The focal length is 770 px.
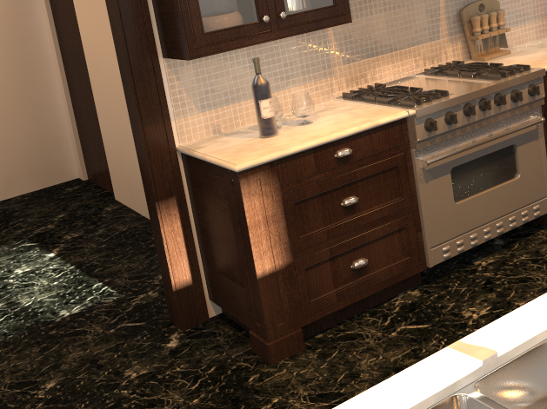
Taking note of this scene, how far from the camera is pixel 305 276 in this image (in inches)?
138

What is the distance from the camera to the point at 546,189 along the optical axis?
13.8 feet

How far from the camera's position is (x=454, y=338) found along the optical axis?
3.42 m

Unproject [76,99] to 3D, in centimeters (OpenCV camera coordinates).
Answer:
(-170, -91, 662)

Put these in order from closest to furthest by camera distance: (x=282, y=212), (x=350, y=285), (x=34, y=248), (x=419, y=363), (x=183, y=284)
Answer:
1. (x=419, y=363)
2. (x=282, y=212)
3. (x=350, y=285)
4. (x=183, y=284)
5. (x=34, y=248)

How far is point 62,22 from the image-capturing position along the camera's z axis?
635cm

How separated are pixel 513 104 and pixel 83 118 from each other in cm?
393

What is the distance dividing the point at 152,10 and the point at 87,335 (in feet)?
5.55

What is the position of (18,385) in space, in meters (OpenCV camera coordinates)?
(-1.16, 0.82, 3.71)

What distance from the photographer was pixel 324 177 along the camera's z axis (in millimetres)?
3459

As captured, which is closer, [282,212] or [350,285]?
[282,212]

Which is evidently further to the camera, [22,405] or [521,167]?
[521,167]

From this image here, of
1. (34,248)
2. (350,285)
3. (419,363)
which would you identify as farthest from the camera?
(34,248)

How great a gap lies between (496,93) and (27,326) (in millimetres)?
2763

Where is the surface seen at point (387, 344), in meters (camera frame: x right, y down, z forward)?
(0.50, 0.60, 3.48)

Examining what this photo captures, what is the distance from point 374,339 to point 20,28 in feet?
15.0

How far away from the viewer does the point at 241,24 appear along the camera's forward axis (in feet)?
11.3

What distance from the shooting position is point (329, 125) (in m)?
3.59

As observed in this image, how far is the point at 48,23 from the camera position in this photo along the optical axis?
6.59 m

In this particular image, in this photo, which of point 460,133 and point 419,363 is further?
point 460,133

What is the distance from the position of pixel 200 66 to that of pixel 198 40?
356 millimetres

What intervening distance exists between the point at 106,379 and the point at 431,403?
7.86 feet

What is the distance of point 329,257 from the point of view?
3.56m
